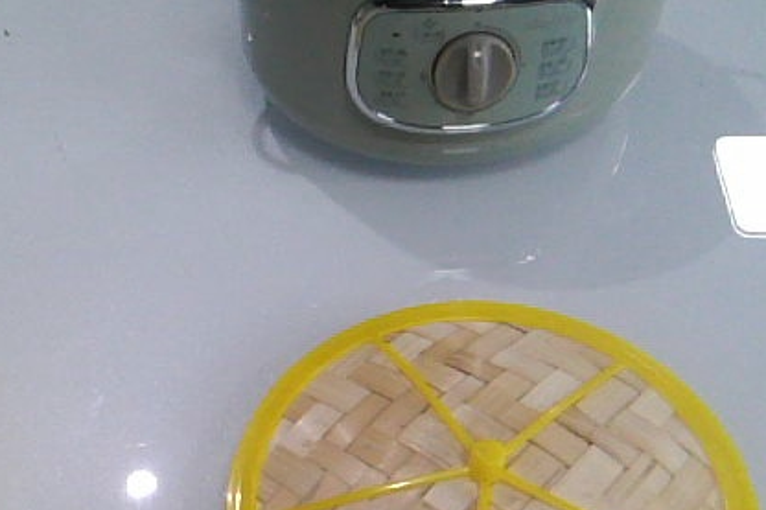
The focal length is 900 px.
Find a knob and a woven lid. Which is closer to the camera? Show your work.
Knob: at (475, 69), depth ≈ 44.9 cm
Woven lid: at (512, 439), depth ≈ 38.0 cm
Comparison: 38.0 < 44.9
Closer to the camera: woven lid
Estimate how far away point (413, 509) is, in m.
0.37
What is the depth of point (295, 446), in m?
0.41
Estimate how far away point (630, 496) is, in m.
0.37
